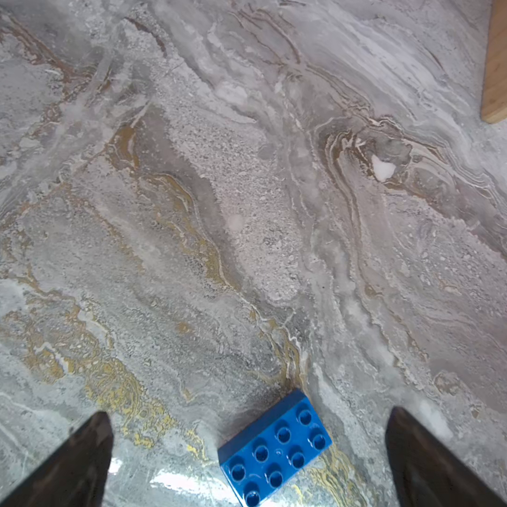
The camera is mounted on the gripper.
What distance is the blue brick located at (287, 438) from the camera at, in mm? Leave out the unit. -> 188
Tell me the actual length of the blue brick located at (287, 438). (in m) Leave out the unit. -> 0.062
